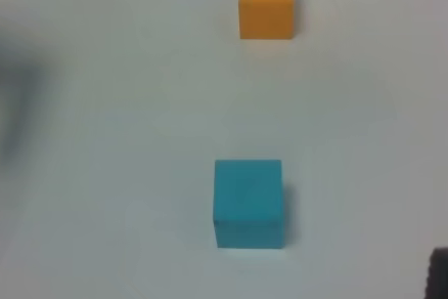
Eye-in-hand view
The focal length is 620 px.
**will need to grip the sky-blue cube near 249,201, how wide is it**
around 3.9 cm

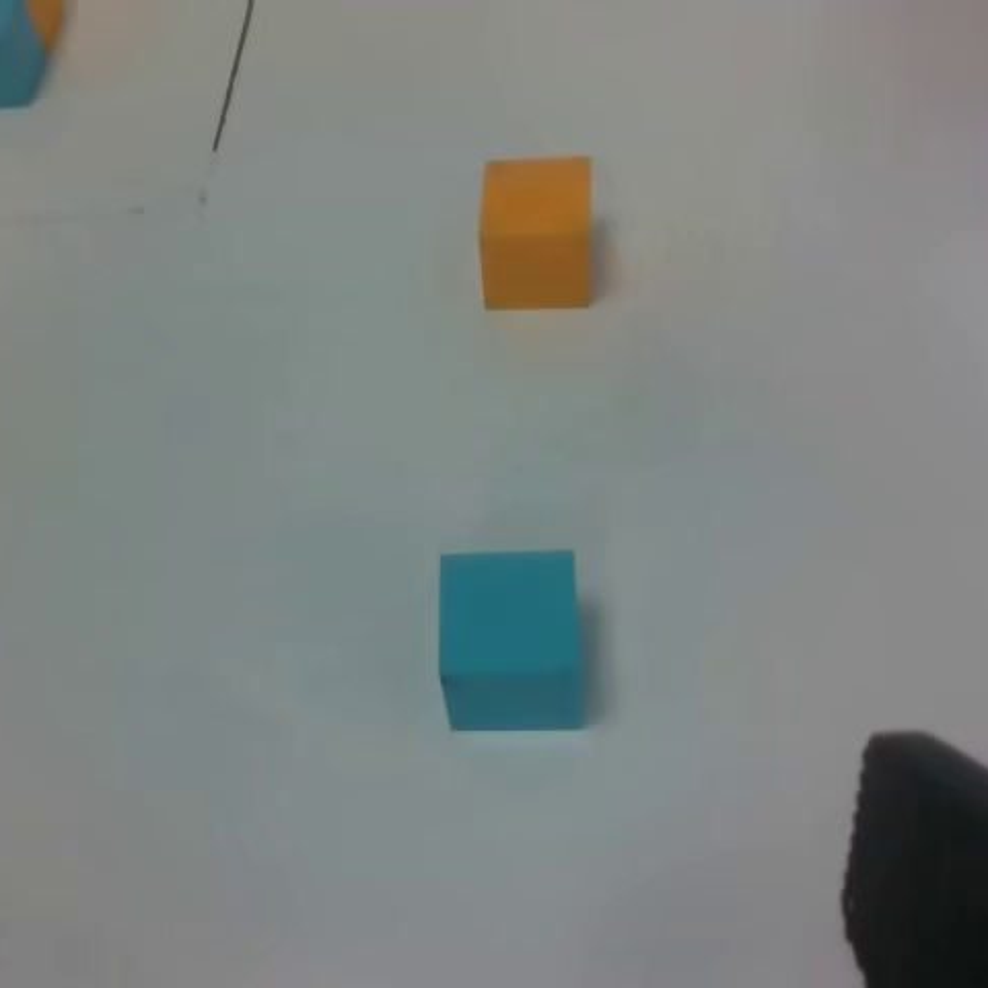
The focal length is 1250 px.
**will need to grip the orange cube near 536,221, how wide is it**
around 3.9 cm

